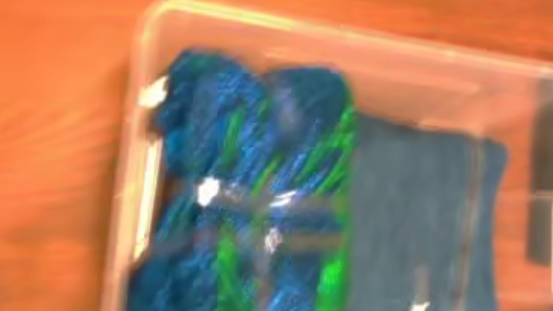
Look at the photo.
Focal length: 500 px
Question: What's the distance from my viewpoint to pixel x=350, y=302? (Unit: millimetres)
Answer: 429

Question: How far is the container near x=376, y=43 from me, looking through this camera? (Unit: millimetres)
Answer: 393

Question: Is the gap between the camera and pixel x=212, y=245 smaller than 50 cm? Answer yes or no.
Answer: yes

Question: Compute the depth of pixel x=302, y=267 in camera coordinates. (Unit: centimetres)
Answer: 37.5

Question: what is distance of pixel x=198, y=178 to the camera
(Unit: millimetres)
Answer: 344

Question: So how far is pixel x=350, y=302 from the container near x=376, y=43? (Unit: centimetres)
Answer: 21.1

